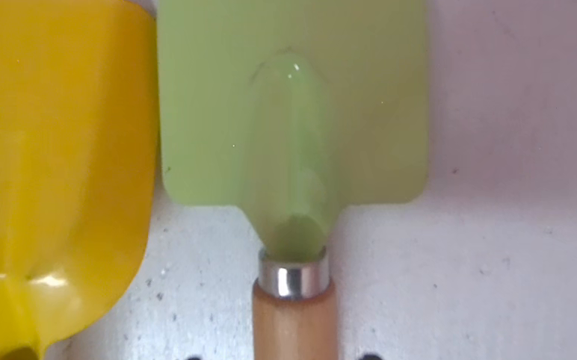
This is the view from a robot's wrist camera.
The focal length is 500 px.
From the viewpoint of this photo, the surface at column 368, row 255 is 15.1 cm away.
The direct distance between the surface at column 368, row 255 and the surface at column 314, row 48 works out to 5.9 cm.
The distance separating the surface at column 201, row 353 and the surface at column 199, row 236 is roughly 3.5 cm.
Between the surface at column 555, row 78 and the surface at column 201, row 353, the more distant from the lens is the surface at column 201, row 353.
